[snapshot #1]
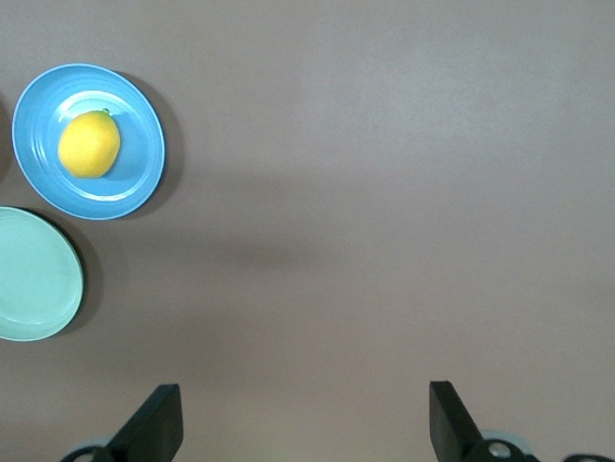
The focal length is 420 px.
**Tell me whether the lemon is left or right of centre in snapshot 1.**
Left.

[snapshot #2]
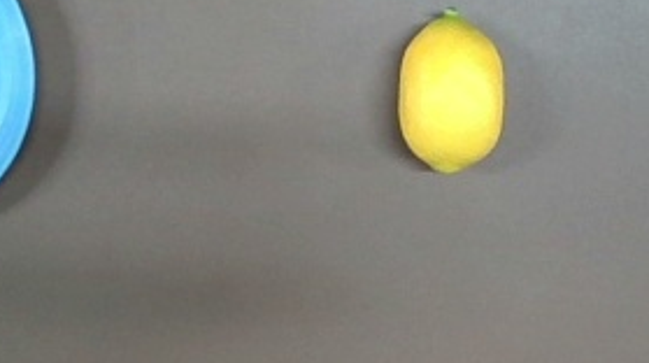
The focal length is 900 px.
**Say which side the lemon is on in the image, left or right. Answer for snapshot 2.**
Right.

